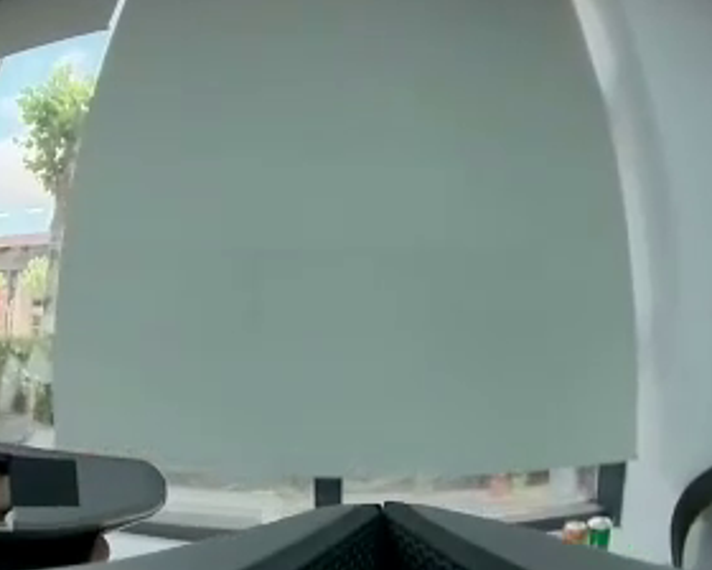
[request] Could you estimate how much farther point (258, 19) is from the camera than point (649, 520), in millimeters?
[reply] Point (258, 19) sits 361 millimeters further back.
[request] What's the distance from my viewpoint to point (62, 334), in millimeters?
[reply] Depth: 1004 millimeters.
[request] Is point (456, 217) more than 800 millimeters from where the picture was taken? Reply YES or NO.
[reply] YES.
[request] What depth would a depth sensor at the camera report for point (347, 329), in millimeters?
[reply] 999 millimeters, roughly.
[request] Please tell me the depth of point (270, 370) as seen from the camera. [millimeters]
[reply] Around 981 millimeters.
